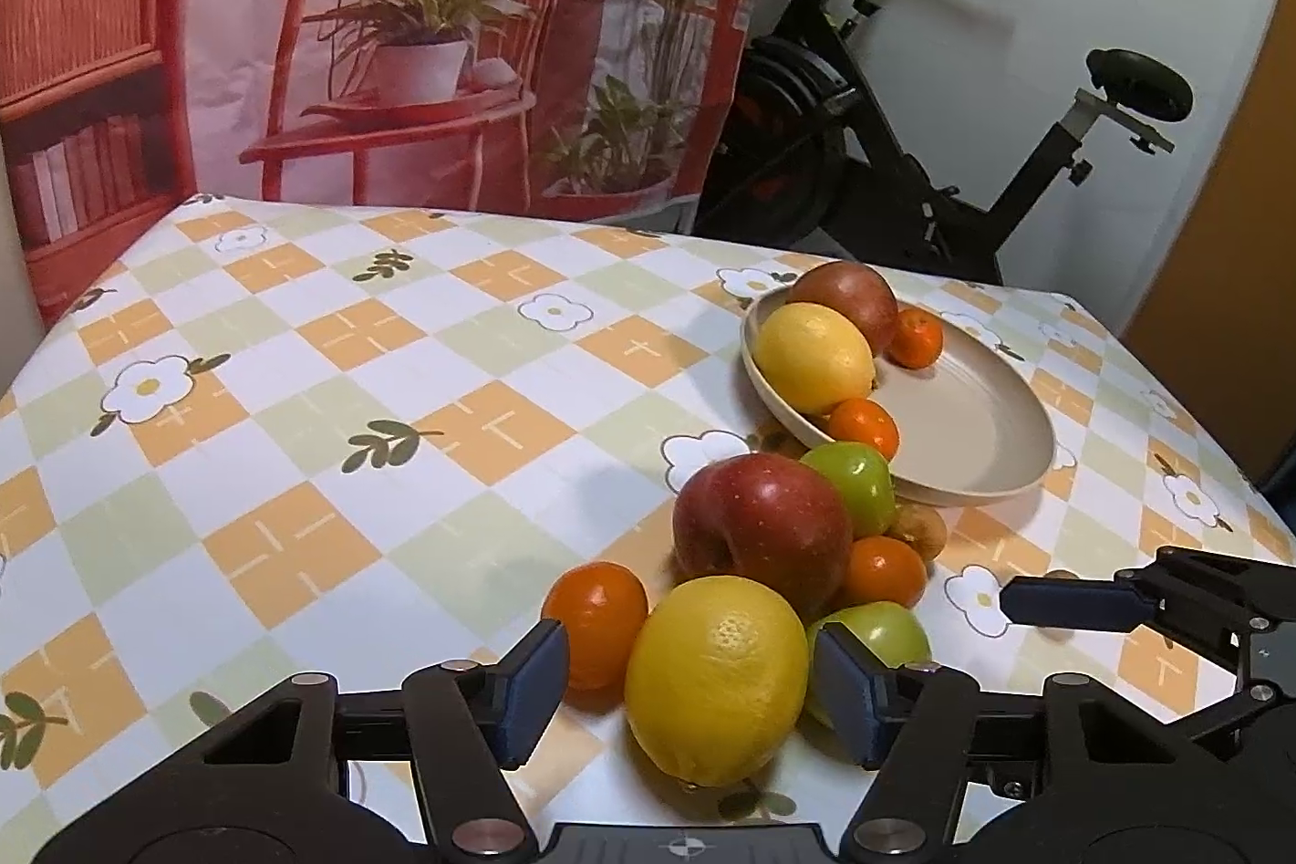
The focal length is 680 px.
> What would you say the width of the yellow citrus at column 716, row 678 is? Roughly is fine. Write numbers in words.
Five centimetres.
> I want to know how far the yellow citrus at column 716, row 678 is from the camera. Roughly is fine. Write numbers in words.
Eighteen centimetres.
